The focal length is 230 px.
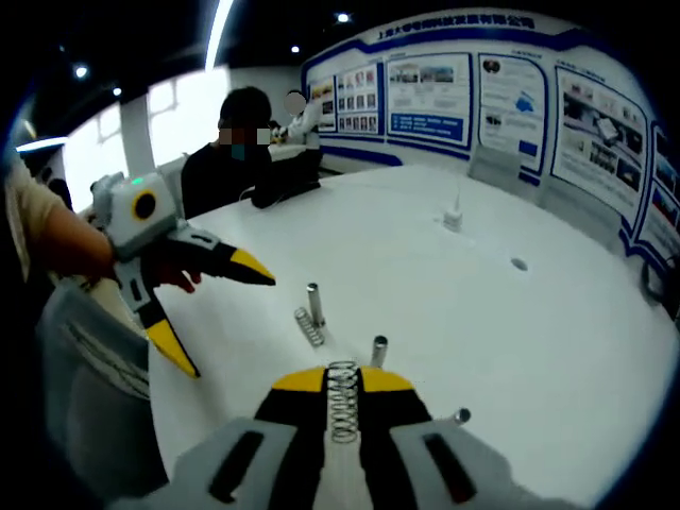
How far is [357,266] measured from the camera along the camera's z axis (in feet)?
1.138

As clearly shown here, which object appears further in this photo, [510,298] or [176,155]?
[176,155]

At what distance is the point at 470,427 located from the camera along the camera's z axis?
0.137 meters

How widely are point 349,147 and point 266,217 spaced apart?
10.945ft

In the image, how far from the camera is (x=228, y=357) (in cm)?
21.2

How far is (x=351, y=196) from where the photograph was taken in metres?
0.622

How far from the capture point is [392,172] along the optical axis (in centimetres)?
86.6

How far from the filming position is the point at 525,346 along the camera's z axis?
7.68 inches

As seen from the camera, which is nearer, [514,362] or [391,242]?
[514,362]

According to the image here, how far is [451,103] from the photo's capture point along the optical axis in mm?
1657

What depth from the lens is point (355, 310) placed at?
0.271 meters

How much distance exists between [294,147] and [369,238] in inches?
83.64

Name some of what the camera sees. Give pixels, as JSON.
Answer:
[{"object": "spring", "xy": [342, 408]}]

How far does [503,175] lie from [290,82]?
4250mm

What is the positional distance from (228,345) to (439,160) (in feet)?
8.446

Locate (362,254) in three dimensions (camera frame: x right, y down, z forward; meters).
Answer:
(0.031, -0.012, 0.372)

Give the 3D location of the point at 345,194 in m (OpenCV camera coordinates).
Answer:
(0.005, -0.194, 0.630)
